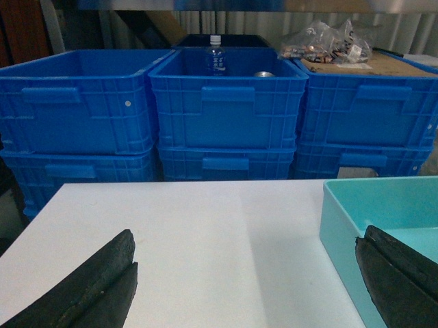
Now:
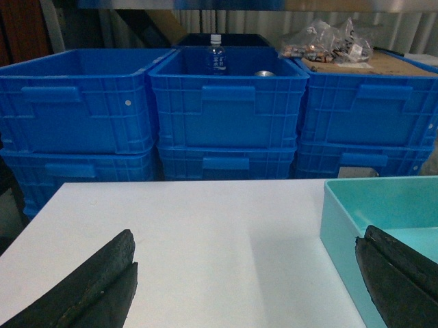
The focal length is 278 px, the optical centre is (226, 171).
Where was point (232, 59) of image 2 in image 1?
[231, 59]
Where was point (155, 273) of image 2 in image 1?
[155, 273]
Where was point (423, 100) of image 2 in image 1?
[422, 100]
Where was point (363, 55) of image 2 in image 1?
[362, 55]
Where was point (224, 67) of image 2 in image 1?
[224, 68]
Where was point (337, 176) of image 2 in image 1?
[336, 176]
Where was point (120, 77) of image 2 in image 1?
[120, 78]
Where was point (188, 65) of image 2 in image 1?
[188, 66]
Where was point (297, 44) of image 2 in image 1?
[296, 44]
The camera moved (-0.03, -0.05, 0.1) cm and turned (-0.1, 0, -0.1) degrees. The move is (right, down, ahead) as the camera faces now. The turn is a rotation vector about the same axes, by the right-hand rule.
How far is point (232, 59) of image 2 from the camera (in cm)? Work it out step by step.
In image 1: (231, 59)
Lens distortion: small
With the camera's turn undone = (231, 59) rotated by (0.1, 0, 0.1) degrees = (231, 58)
Parallax in x = 231 − 232 = -1 px, too small to triangulate
Depth ≈ 89.0 cm
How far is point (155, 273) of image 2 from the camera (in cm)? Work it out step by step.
In image 1: (155, 273)
Lens distortion: small
With the camera's turn undone = (155, 273) rotated by (0.1, 0, 0.1) degrees = (155, 272)
Parallax in y = 272 − 273 = -1 px, too small to triangulate
Depth ≈ 38.8 cm
